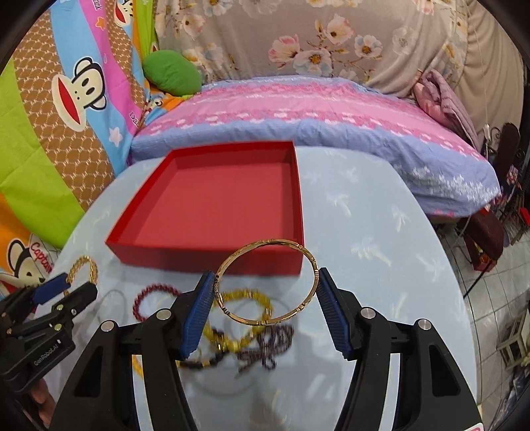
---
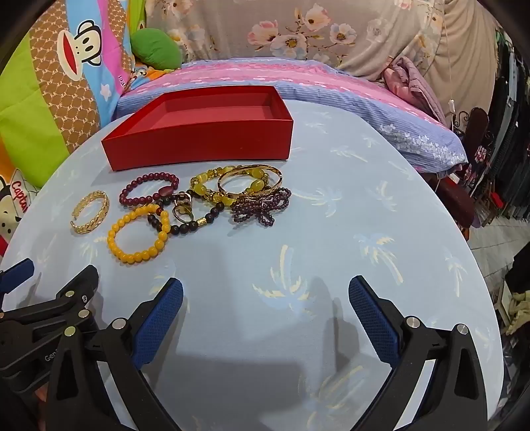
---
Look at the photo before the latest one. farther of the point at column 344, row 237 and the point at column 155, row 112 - the point at column 155, row 112
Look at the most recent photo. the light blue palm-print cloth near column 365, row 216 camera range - 18 centimetres
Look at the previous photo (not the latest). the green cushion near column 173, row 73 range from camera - 69 centimetres
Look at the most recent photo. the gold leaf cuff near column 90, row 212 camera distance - 17 centimetres
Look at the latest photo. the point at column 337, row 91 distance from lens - 49 centimetres
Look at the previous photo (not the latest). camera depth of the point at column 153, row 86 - 70 centimetres
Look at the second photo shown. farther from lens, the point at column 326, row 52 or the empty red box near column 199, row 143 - the point at column 326, row 52
